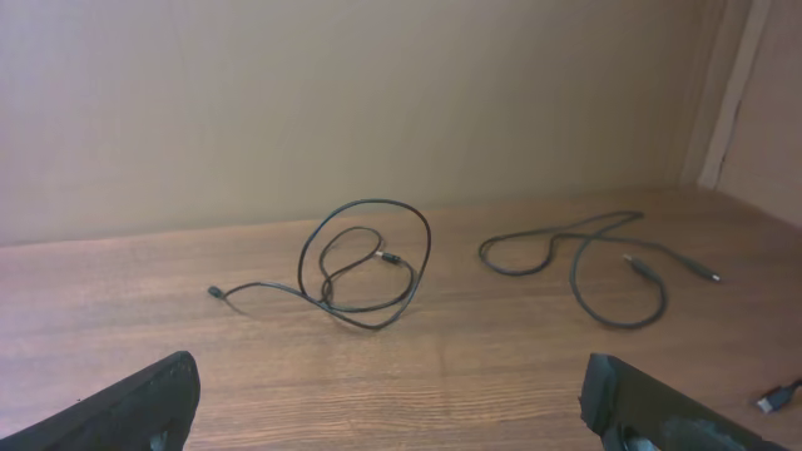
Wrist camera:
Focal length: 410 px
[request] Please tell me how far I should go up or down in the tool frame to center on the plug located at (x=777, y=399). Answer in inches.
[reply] Move 6.3 inches down.
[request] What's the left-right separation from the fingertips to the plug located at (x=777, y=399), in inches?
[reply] 10.6 inches to the right, roughly.
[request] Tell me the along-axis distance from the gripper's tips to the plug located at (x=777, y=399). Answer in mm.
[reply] Approx. 140 millimetres.
